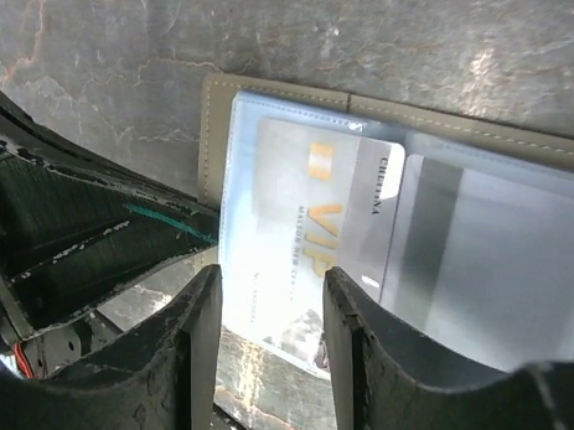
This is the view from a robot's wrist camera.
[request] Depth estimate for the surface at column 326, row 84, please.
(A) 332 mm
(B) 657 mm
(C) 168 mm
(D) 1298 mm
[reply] C
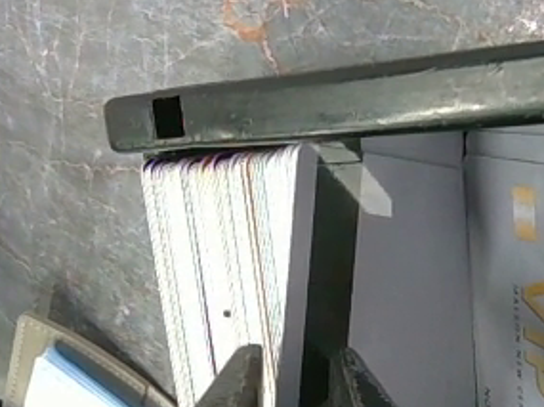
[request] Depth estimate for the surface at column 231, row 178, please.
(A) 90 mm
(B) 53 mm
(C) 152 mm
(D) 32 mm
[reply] C
